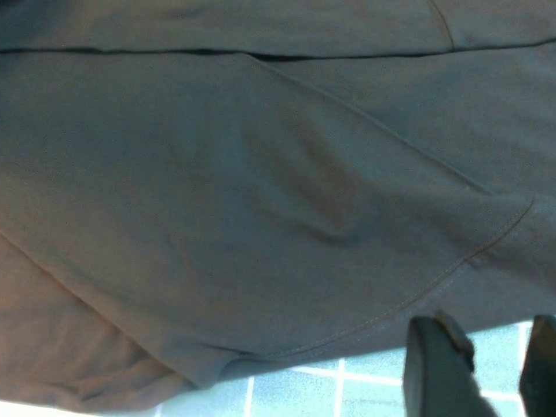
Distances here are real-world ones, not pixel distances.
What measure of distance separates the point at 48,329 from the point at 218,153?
136 mm

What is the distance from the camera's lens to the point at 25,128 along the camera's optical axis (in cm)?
32.4

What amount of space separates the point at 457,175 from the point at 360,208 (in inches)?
2.29

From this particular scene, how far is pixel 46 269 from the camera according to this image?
30.3 cm

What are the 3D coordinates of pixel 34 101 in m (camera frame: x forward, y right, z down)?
(0.328, -0.149, -0.065)

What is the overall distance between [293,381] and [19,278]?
16.6 centimetres

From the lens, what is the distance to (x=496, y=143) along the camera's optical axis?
0.30 metres

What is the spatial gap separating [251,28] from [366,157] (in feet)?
0.36

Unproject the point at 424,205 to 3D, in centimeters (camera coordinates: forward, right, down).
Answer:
(29.2, 8.2, -0.2)

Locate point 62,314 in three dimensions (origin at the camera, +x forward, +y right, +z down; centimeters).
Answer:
(29.6, -12.0, 5.9)

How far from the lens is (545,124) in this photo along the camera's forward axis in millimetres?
299

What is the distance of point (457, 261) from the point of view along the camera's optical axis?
283mm

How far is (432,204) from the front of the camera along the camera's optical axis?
29.2 cm

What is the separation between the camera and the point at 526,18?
0.32 m

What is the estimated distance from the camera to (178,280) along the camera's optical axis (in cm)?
29.5

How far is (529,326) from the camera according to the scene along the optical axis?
10.85 inches

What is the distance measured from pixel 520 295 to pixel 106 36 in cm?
28.7

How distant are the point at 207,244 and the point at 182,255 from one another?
0.01 m
